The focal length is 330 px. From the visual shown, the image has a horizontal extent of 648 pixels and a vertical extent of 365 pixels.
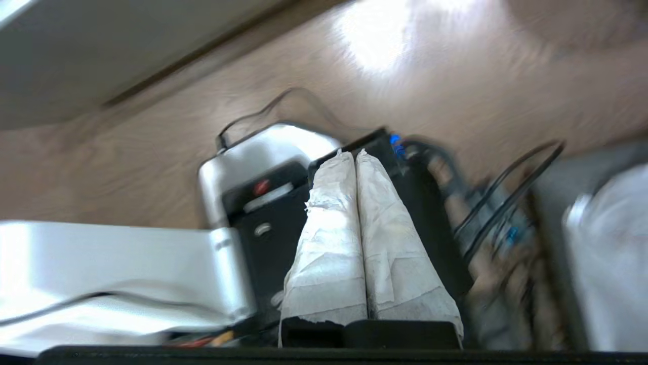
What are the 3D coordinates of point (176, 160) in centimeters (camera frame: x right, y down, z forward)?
(-50.7, -7.9, 110.5)

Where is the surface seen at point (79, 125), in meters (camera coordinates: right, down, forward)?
(-0.863, -0.203, 1.125)

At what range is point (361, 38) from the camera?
878 mm

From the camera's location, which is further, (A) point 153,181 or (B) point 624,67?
(A) point 153,181

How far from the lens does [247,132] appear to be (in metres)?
1.026

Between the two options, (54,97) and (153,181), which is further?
(153,181)

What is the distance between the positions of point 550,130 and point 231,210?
884 mm

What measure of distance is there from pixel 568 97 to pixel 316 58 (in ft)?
2.237

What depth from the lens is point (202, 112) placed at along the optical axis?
103.0 cm

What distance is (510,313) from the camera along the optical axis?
101.6cm

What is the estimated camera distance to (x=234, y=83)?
98.2cm

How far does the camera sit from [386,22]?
2.803 ft

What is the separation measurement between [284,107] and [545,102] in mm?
722

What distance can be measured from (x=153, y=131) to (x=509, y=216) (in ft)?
3.764

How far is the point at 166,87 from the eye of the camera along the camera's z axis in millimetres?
1022

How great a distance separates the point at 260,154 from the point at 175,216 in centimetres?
58.9

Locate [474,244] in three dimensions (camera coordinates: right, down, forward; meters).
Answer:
(0.457, 0.185, 0.988)

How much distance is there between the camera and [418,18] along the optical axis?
0.841m

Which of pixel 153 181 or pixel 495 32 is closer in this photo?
pixel 495 32

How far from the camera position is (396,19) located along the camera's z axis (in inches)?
33.43

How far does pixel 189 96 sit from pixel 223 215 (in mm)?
431
